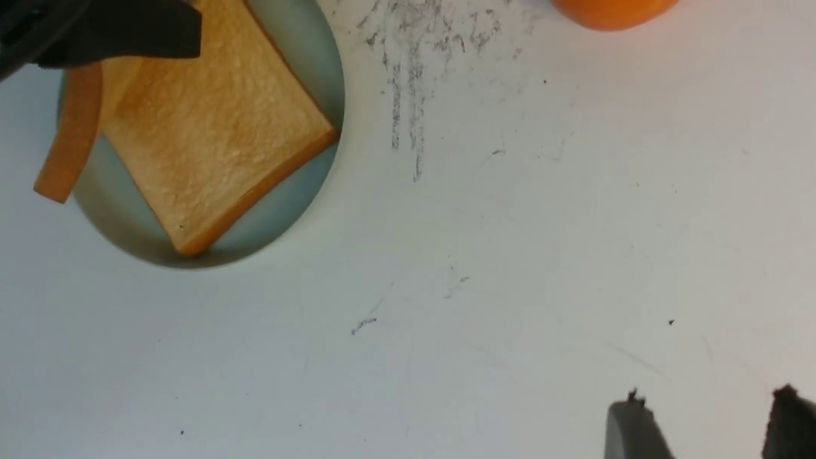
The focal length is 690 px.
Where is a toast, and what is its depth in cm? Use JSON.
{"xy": [215, 127], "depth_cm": 38.9}
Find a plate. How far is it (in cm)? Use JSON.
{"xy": [117, 211], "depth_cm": 41.8}
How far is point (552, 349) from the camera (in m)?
0.364
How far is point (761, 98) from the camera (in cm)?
34.4
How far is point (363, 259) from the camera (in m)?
0.392
